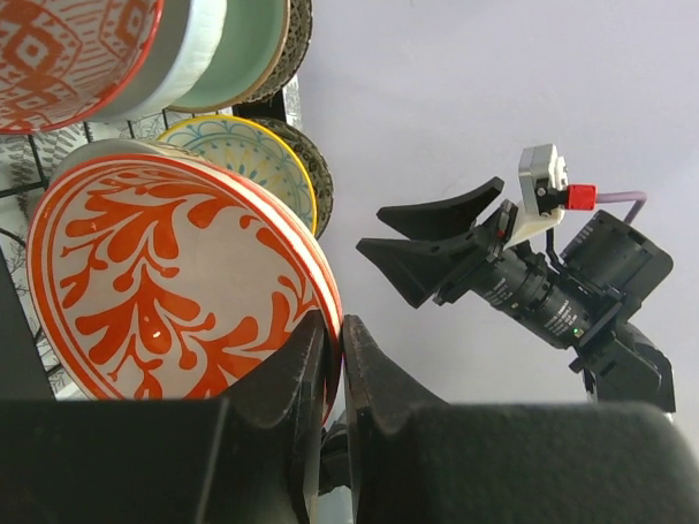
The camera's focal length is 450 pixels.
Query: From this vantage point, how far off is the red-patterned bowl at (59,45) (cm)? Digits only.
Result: 18.4
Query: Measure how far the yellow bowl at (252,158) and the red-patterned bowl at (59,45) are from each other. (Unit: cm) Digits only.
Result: 13.2
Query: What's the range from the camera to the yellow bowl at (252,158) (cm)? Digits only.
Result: 30.2
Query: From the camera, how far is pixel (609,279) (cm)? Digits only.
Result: 37.9
